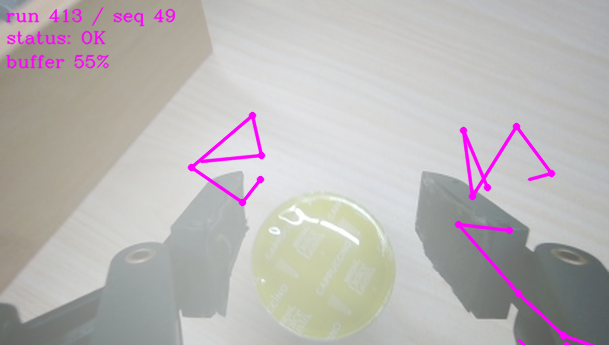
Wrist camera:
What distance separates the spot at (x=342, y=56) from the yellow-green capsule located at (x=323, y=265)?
Around 14.7 centimeters

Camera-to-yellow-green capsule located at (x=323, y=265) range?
Around 11.1 centimeters

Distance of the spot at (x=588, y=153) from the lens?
Around 18.3 centimeters

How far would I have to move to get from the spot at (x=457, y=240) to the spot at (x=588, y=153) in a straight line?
Around 16.9 centimeters

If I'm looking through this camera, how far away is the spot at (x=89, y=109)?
Around 13.6 centimeters

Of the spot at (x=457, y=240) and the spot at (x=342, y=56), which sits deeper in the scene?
The spot at (x=342, y=56)

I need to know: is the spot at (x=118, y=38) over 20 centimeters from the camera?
No

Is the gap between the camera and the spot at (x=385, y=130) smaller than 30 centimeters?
Yes

